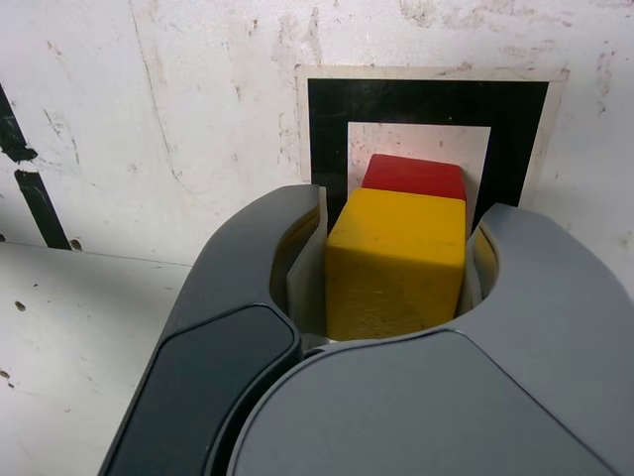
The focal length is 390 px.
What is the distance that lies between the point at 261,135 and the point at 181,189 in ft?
0.195

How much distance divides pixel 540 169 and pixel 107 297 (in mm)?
280

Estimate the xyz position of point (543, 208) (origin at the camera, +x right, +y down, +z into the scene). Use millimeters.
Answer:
(103, -13, 173)

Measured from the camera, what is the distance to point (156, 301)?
267mm

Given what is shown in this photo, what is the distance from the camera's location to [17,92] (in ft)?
0.679

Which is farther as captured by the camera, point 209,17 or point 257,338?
point 209,17

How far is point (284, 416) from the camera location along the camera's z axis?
5.5cm

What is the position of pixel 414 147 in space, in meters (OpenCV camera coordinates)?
(0.045, -0.041, 0.173)

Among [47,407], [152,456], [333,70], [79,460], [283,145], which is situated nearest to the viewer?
[152,456]

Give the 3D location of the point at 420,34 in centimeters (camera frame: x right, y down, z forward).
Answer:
(4.2, -8.0, 15.0)

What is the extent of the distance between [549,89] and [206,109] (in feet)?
0.488

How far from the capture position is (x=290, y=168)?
0.192 metres

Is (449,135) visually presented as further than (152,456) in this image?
Yes

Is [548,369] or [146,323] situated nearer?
[548,369]

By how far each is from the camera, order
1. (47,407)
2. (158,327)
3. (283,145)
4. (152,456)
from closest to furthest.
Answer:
(152,456), (283,145), (158,327), (47,407)

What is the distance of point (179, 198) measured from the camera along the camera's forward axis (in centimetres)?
21.7

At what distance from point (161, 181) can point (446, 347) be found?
0.629ft

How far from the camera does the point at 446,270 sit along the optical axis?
0.100 metres

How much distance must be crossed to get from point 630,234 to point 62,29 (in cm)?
27.8

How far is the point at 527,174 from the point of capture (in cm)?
16.7

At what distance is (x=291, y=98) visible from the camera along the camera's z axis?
17.5 centimetres

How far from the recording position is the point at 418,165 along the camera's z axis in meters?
0.168

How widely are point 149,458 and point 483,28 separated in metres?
0.167
